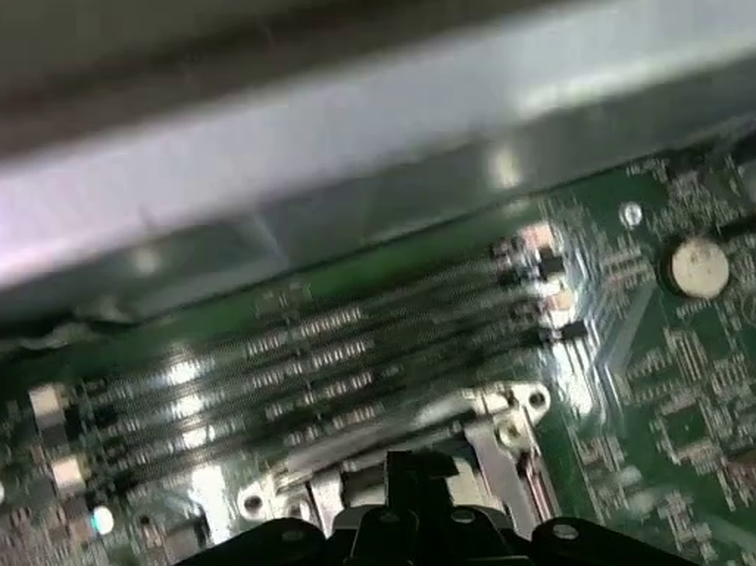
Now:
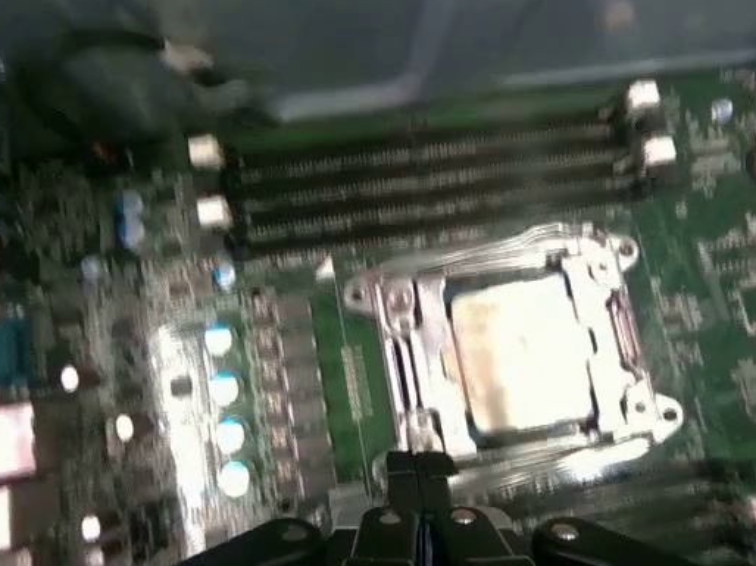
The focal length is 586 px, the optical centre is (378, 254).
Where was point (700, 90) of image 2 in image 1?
[606, 192]
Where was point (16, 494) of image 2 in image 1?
out of view
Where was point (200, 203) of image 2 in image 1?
[55, 463]
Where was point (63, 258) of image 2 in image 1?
out of view
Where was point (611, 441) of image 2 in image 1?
out of view
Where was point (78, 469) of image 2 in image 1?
out of view
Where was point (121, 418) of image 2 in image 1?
out of view
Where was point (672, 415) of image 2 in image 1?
out of view
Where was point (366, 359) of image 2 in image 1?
out of view
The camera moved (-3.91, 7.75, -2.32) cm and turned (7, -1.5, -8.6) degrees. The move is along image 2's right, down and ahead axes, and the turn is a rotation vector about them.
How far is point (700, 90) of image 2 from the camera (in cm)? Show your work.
Match in image 1: (606, 192)
Lens distortion: small
Without the rotation = (606, 192) rotated by (-7, 1.5, 8.6) degrees = (625, 299)
Disparity in y = 299 − 90 = 209 px
Pixels from centre = 299 − 254 = 45 px
Depth = (focal length × move down − pixels from centre × move ahead) ÷ disparity = (586 × 7.75 − 45 × (-2.32)) ÷ 209 = (4541.5 − (-104.4)) ÷ 209 = 4645.9 ÷ 209 = 22.2 cm
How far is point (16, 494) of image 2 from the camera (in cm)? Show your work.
Match in image 1: out of view, so can't triangulate
Depth ≈ 14.8 cm
